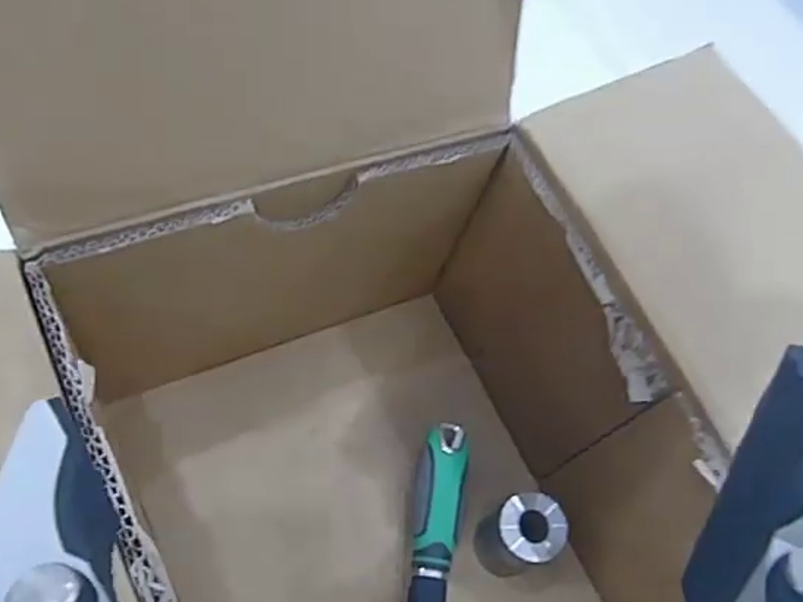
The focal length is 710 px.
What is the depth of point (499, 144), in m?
0.35
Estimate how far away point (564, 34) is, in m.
1.58
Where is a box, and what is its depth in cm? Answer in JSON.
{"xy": [232, 84], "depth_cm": 26.8}
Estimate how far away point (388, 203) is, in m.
0.35
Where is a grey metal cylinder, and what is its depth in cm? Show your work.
Position in the image: (526, 530)
Edges: (478, 554), (563, 511)
Size in pixels = sqrt((563 - 478)^2 + (554 - 511)^2) = 95 px
True size: about 5.4 cm
Depth = focal length * true size / size in pixels = 710 * 5.4 / 95 = 40.4 cm
